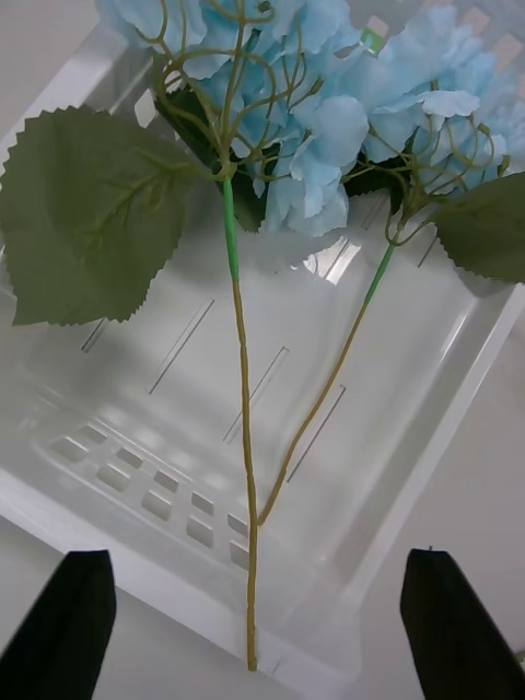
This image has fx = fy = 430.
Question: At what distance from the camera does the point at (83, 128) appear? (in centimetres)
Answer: 18.2 centimeters

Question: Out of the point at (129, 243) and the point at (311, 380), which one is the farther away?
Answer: the point at (311, 380)

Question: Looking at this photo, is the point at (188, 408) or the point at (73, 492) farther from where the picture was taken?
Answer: the point at (188, 408)

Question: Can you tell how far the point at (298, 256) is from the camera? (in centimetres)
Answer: 29.6 centimeters

